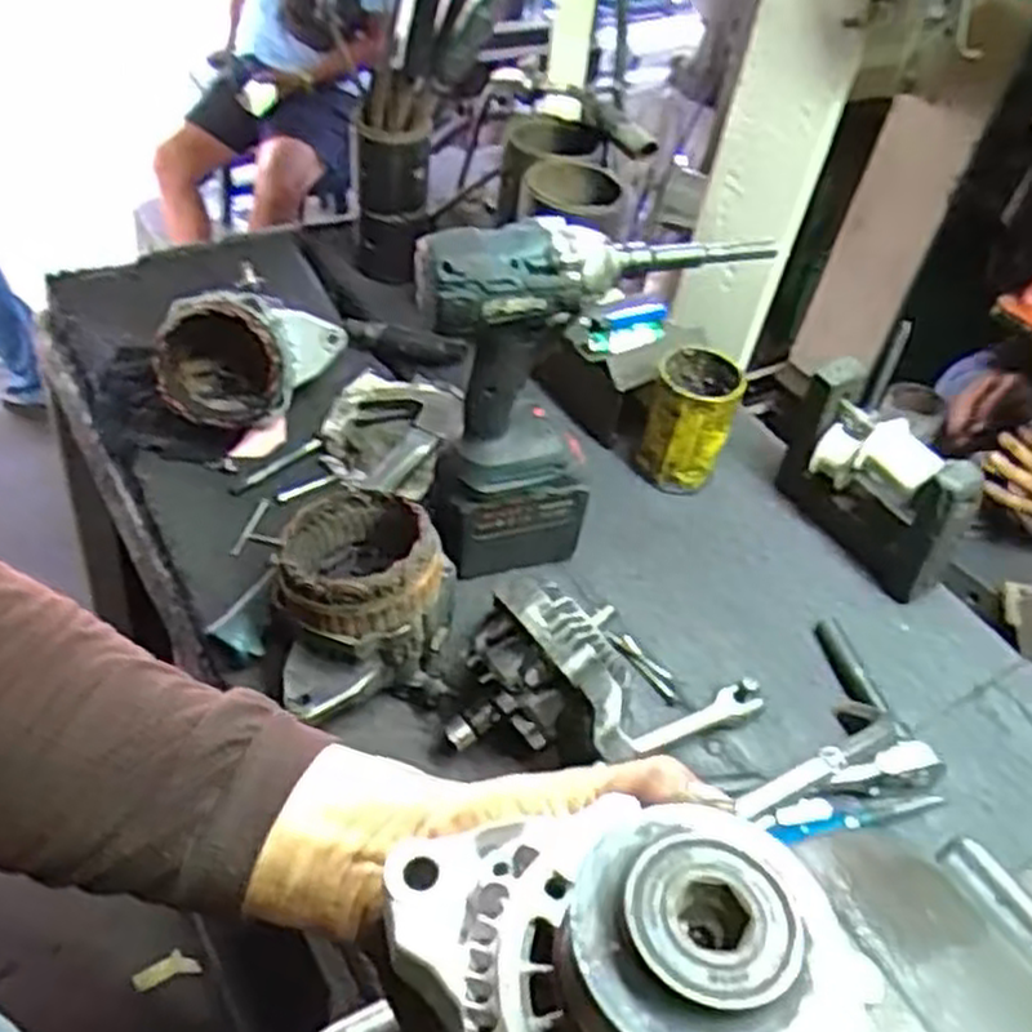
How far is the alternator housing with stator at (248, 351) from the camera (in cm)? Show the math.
Edge pixels: (152, 349), (345, 349)
True span ≈ 16.8 cm
Apparent span = 345 - 152 = 193 px
Focal length ≈ 960 px
Distance from the camera = focal length · true span / apparent span = 960 · 16.8 / 193 = 83.6 cm
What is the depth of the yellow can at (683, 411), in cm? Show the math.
Edge pixels: (712, 350), (661, 490)
True span ≈ 13.5 cm
Apparent span = √((712 - 661)² + (490 - 350)²) = 149 px
Distance from the camera = focal length · true span / apparent span = 960 · 13.5 / 149 = 87.0 cm
